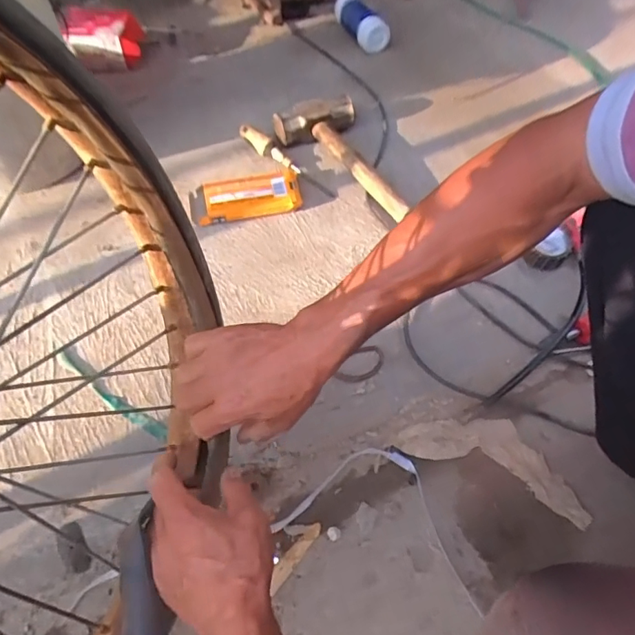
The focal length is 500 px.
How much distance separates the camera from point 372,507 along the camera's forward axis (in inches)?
23.59

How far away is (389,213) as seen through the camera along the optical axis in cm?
82.5

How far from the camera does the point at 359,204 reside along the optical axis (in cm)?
83.1

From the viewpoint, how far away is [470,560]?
557 mm

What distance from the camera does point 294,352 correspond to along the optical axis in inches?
16.06

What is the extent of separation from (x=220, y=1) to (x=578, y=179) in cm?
113.2

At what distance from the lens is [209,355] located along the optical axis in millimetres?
425

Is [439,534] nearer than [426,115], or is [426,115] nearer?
[439,534]

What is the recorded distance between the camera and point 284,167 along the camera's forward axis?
847 mm

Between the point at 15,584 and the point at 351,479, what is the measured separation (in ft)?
1.288

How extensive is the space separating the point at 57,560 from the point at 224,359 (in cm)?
35.6

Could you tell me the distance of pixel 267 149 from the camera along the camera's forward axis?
857 millimetres

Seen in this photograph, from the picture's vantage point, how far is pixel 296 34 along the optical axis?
1147 mm

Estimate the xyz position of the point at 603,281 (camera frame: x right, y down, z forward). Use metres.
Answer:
(0.236, -0.030, 0.410)

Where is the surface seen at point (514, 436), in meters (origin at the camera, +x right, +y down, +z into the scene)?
(0.255, 0.155, 0.643)

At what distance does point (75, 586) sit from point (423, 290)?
0.504m

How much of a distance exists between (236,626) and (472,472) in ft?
1.242

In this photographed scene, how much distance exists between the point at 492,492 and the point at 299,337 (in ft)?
1.168

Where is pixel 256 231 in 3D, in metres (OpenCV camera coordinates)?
(-0.097, -0.137, 0.792)

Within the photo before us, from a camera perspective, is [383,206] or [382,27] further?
[382,27]

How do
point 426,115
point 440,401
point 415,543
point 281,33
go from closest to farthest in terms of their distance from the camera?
1. point 415,543
2. point 440,401
3. point 426,115
4. point 281,33

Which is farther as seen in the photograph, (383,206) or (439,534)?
(383,206)

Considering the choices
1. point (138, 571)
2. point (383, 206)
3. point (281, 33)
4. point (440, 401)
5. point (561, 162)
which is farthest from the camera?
point (281, 33)
